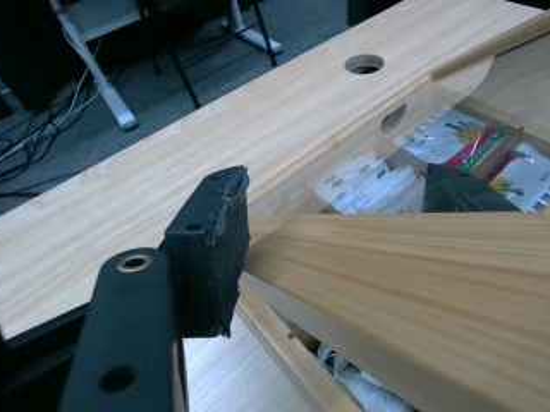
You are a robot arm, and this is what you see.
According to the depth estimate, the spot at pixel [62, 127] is 1.759 m from the camera.
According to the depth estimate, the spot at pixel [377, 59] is 0.469 m from the camera.
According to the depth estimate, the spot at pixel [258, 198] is 0.239 m from the camera.
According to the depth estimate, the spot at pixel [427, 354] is 0.050 m from the camera.
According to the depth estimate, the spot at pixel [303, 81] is 0.464 m from the camera.
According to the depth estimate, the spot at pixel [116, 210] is 0.376 m from the camera.
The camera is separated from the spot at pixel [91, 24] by 1.669 m.
